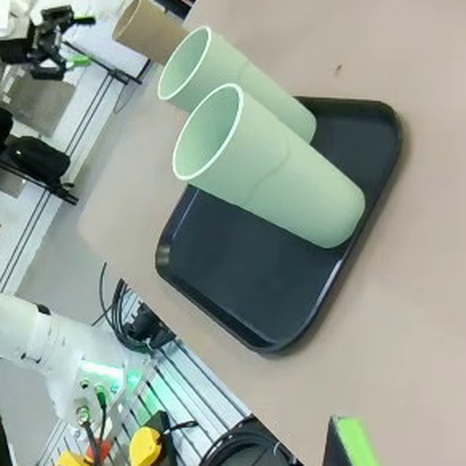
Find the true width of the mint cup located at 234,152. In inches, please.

Approximately 3 inches.

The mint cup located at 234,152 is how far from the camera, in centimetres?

I'd estimate 42 centimetres.

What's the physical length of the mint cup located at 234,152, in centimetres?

It's about 17 centimetres long.

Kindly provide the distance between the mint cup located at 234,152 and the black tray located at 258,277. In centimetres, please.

Best guess: 20 centimetres.

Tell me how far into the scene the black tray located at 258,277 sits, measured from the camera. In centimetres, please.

Maybe 59 centimetres.

